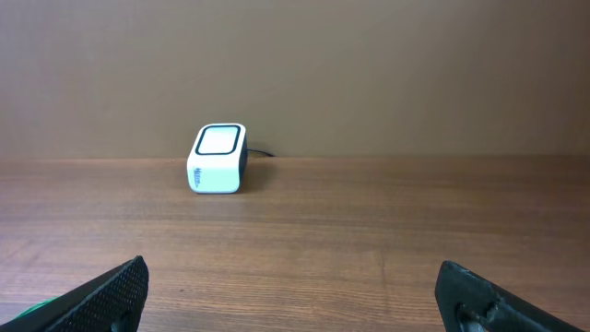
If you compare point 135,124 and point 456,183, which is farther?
point 135,124

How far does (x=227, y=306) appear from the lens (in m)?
0.306

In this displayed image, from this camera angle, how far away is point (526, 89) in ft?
1.799

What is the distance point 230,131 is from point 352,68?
257 mm

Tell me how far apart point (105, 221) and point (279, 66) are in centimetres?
39.6

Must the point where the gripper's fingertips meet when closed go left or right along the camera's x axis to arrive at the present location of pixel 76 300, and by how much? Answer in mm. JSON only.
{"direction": "left", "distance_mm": 48}

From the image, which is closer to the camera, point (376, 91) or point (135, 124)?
point (376, 91)

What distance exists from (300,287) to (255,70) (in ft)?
1.346

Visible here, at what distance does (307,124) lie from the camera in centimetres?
61.2

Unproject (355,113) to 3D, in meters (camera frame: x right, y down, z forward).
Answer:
(0.126, -0.102, 0.596)

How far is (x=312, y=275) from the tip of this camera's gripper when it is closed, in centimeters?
26.0

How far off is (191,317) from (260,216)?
7.08 inches

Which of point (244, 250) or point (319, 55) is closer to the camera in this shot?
point (244, 250)

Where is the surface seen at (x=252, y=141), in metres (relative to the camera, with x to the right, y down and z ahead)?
(-0.086, -0.050, 0.641)

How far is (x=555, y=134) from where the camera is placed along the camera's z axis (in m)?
0.578

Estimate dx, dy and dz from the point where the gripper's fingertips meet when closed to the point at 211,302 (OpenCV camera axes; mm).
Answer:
(-84, 108, 216)

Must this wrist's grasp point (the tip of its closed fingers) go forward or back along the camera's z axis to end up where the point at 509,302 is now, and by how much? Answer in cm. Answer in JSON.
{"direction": "back", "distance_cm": 2.8}

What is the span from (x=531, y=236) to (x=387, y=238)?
0.183 metres

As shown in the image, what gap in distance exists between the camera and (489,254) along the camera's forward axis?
35.5 centimetres

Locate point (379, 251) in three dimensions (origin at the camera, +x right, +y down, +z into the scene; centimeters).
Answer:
(10.8, 10.7, 36.9)

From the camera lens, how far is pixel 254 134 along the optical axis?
0.633m

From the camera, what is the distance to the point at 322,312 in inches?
11.56

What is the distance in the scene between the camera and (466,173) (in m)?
0.538

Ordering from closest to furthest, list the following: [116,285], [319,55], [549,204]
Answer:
1. [116,285]
2. [549,204]
3. [319,55]

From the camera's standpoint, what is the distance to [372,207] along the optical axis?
0.454 m

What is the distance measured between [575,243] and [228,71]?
590 millimetres

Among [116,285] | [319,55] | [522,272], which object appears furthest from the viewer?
[319,55]
